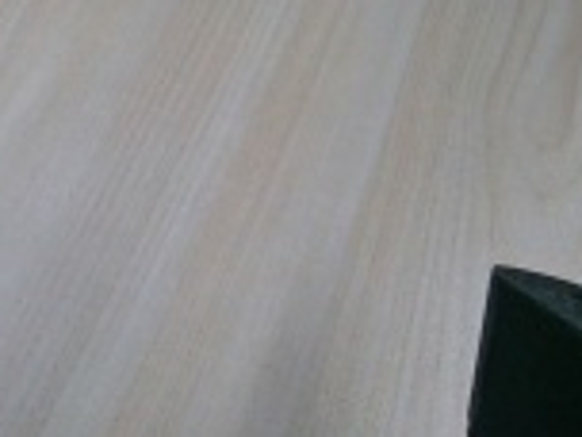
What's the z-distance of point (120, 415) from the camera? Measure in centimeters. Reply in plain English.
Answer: Relative to the camera, point (120, 415) sits at a depth of 15.0 centimeters.
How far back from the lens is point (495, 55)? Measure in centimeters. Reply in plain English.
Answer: As far as I can tell, point (495, 55) is 21.9 centimeters from the camera.
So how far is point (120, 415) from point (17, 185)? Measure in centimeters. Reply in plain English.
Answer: The distance separating point (120, 415) and point (17, 185) is roughly 5.7 centimeters.
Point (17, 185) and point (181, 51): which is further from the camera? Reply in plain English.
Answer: Out of point (17, 185) and point (181, 51), the one further from the camera is point (181, 51).
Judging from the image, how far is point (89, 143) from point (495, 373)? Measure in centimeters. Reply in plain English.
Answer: Between point (89, 143) and point (495, 373), the distance is 11.2 centimeters.
